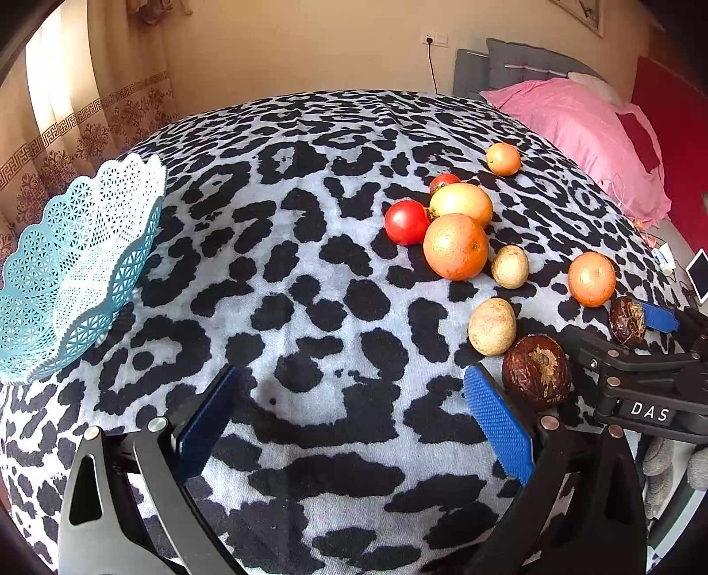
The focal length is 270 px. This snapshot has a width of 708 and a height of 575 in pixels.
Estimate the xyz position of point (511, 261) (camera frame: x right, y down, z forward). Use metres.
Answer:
(0.094, -0.017, 0.140)

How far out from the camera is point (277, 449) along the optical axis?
0.326ft

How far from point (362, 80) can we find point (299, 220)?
5.048 ft

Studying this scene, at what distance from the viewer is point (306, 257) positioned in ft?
0.544

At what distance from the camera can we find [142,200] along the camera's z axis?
17.2cm

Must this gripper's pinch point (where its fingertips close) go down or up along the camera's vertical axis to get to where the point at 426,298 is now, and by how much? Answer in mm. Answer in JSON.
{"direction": "up", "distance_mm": 30}

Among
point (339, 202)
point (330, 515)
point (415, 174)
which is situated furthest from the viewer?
point (415, 174)

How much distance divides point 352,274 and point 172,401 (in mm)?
123

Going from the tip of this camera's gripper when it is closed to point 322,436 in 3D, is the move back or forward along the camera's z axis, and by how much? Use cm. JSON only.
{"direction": "back", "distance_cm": 2.6}

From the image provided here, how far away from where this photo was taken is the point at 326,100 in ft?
1.192

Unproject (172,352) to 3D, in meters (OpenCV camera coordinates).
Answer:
(-0.099, 0.034, 0.124)

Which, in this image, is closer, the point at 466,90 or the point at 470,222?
the point at 470,222

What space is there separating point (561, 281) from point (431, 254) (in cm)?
11.0

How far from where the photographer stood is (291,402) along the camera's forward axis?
0.114 metres

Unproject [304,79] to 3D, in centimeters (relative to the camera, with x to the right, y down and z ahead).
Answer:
(-25.9, -116.6, 115.9)

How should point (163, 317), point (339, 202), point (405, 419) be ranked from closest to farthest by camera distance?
point (405, 419), point (163, 317), point (339, 202)

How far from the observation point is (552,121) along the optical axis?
780 millimetres

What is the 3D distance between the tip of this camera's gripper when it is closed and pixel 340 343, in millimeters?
10

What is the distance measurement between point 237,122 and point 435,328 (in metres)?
0.378

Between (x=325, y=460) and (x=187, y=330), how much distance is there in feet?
0.333

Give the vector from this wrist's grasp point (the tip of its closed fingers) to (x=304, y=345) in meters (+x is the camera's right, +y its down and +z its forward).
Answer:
(-0.023, -0.008, 0.000)

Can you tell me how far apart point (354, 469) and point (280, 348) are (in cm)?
6.7

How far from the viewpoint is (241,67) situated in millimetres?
1014

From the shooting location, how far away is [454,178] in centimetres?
18.8

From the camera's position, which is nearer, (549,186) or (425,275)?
(425,275)

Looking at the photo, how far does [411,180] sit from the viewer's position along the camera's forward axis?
0.718 ft

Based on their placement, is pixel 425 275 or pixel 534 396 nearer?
pixel 534 396
